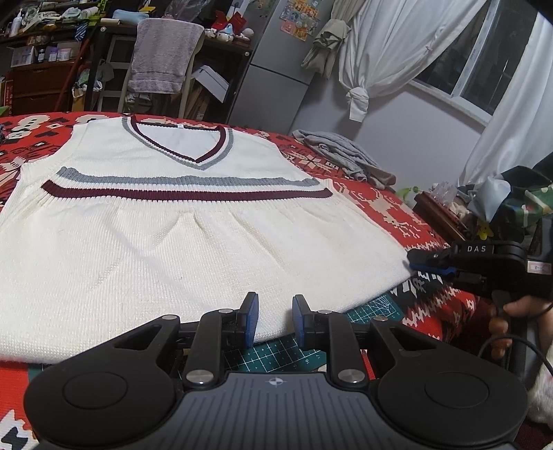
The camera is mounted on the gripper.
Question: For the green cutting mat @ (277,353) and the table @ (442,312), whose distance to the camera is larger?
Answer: Looks like the table.

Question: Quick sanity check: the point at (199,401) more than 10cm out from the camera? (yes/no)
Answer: No.

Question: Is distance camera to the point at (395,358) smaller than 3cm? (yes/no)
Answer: No.

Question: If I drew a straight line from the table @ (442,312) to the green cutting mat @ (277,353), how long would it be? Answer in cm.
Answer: Looks like 22.9cm.

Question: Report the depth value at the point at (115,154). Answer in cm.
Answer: It's 24.9cm away.

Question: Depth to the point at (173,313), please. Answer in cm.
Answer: 14.0cm from the camera.

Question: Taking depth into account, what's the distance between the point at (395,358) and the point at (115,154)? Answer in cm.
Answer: That's roughly 32.3cm.

